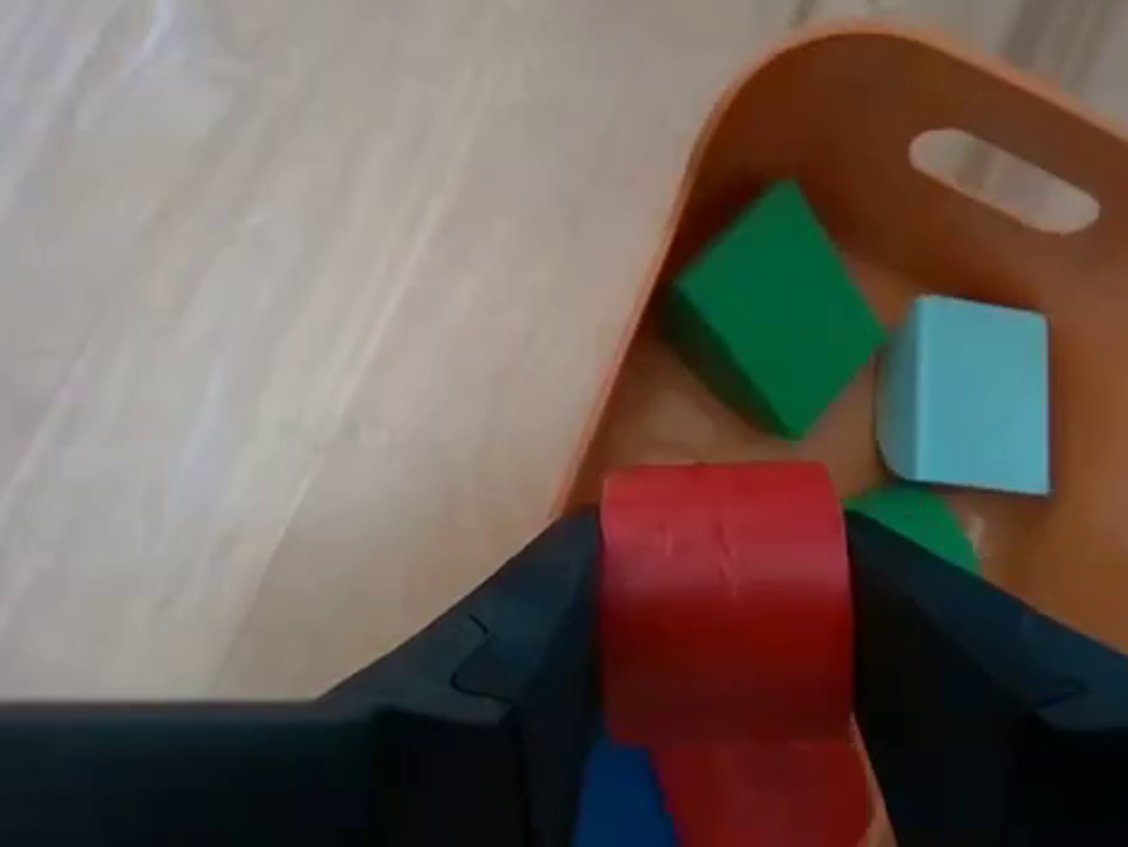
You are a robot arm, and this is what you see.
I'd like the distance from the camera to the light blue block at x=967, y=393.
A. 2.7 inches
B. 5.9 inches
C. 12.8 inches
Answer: B
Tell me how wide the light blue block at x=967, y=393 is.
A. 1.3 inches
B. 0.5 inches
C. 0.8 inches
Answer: A
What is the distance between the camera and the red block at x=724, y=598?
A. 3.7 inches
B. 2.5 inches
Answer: A
